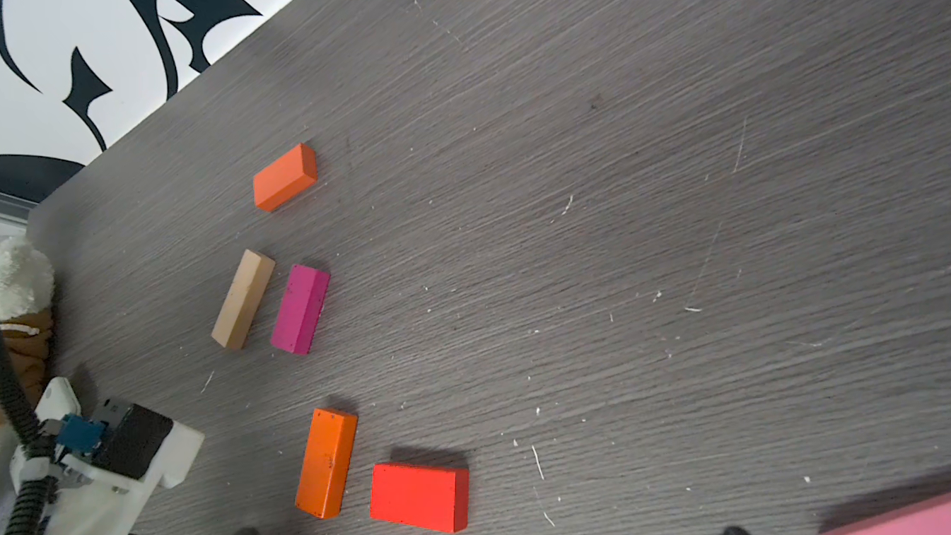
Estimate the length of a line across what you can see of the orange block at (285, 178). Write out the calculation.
Actual size ≈ 6.7 cm
Edges: (254, 199), (315, 158)
Apparent size = √((315 − 254)² + (199 − 158)²) = 73 px
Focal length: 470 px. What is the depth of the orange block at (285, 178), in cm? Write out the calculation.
Depth = focal length × actual size ÷ apparent size = 470 × 6.7 ÷ 73 = 43.1 cm
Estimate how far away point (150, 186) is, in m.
0.554
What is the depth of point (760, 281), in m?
0.226
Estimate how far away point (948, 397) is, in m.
0.186
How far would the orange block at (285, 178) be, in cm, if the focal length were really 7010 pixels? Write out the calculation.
Depth = focal length × actual size ÷ apparent size = 7010 × 6.7 ÷ 73 = 643.4 cm
